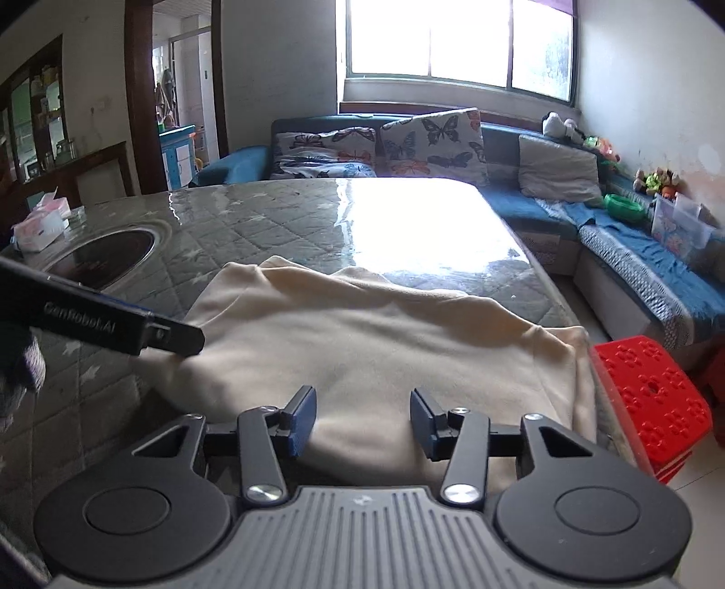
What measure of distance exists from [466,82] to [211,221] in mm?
2764

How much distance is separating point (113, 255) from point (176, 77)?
4.325 meters

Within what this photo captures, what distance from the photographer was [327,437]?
0.153 meters

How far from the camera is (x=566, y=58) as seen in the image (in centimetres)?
194.8

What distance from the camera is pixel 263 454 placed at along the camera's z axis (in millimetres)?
71

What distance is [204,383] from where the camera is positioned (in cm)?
17.4

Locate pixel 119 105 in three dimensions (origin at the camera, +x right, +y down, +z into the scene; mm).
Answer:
(-1899, -1638, 1729)

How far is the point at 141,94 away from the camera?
5.791 feet

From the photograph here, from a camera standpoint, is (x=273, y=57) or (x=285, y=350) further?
(x=273, y=57)

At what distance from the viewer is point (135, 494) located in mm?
49

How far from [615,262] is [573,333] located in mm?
1333

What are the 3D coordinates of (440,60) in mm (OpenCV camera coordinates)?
(646, -2122, 2176)

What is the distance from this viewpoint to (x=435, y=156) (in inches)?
70.13

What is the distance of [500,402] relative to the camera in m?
0.171

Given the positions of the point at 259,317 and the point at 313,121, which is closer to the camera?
the point at 259,317

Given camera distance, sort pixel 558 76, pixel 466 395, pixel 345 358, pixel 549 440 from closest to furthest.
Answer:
pixel 549 440 → pixel 466 395 → pixel 345 358 → pixel 558 76

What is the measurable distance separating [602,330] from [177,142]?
3844 millimetres
